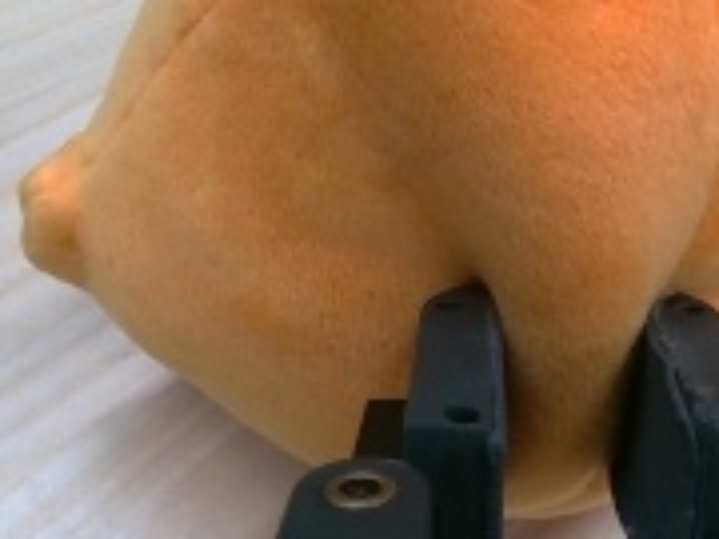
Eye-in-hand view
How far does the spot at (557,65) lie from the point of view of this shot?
around 8.0 cm
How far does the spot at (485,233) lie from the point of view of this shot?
around 8.8 cm
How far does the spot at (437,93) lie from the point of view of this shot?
around 8.4 cm
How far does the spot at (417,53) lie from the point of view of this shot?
around 8.4 cm
